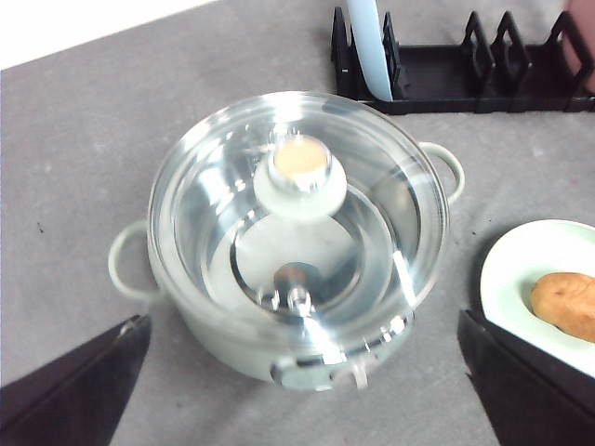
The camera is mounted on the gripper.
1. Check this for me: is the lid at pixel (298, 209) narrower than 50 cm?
Yes.
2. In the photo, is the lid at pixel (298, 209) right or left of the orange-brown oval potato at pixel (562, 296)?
Left.
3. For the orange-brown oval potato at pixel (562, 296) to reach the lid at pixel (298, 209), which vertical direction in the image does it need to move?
Up.
